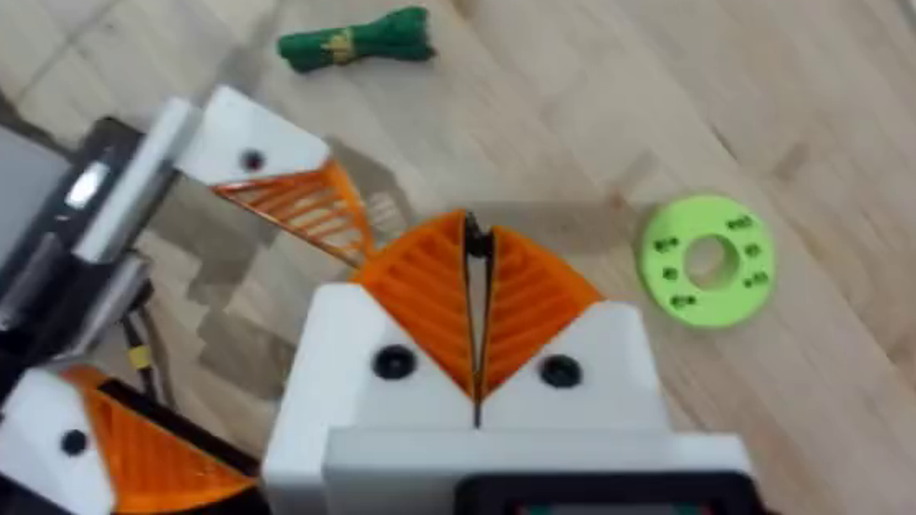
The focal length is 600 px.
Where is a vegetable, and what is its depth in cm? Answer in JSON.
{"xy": [357, 41], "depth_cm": 39.8}
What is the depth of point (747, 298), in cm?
39.8
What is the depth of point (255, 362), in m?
0.42
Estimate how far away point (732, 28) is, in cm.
41.7
